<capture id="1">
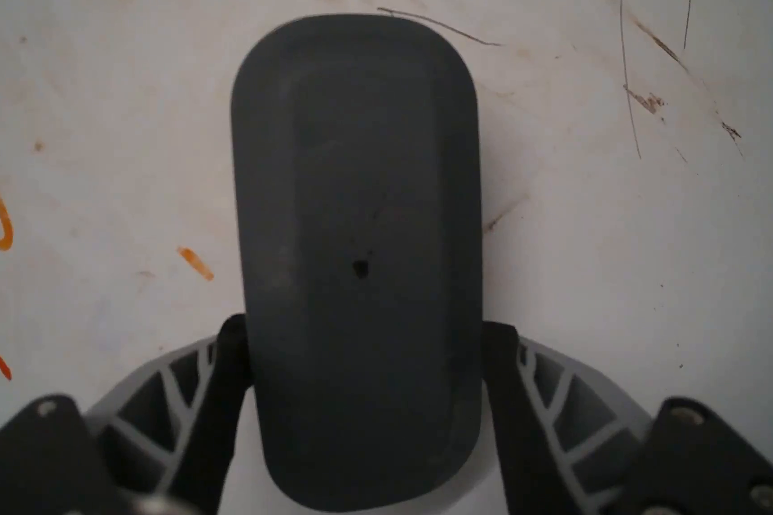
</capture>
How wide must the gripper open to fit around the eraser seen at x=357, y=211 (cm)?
5.7cm
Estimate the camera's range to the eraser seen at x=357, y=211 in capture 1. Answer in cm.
9.6cm
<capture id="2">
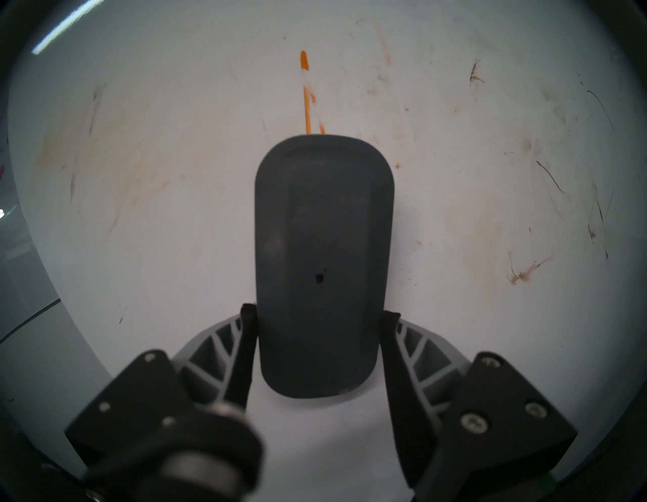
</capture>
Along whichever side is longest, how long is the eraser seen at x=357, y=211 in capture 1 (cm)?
12.1cm
